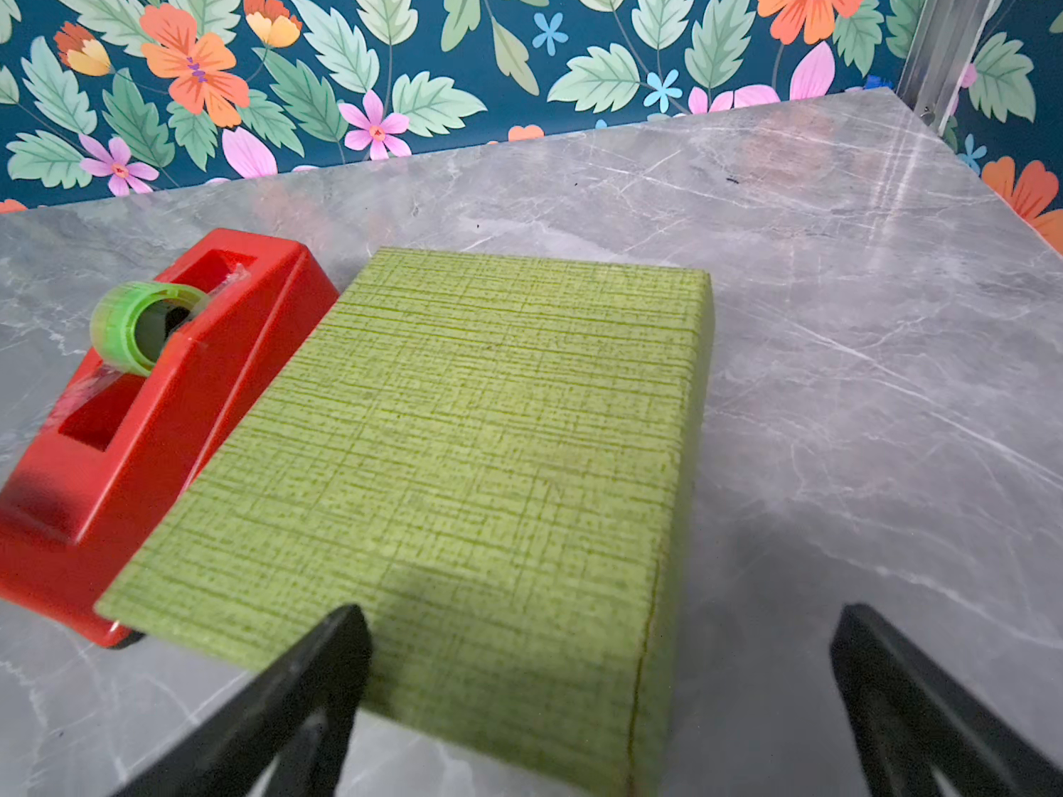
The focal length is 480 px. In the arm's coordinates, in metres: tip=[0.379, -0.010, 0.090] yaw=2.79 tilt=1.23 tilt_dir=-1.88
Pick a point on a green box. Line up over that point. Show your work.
Green box: pixel (450, 475)
Going straight down, the gripper lands at: (594, 629)
Error right in the picture ≈ -0.036 m
Error up in the picture ≈ 0.035 m
Picture right, in the arm's axes = (cos(yaw), sin(yaw)) = (cos(2.79), sin(2.79)) = (-0.939, 0.344)
Picture up, in the arm's axes = (-sin(yaw), cos(yaw)) = (-0.344, -0.939)
Move = error right × picture right + error up × picture up = -0.036 × (-0.939, 0.344) + 0.035 × (-0.344, -0.939) = (0.022, -0.045) m
Goal = tip + move = (0.379, -0.010) + (0.022, -0.045) = (0.401, -0.055) m
Length of the move = √(0.022² + (-0.045)²) = 0.050 m
Lined up already (within 0.02 m)? 0.050 ≥ 0.02, so no
